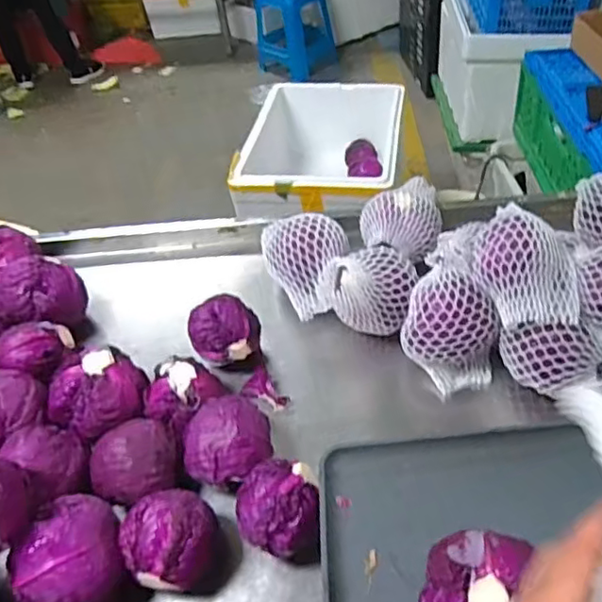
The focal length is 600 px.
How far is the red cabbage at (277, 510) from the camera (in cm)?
66.7
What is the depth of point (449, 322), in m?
0.785
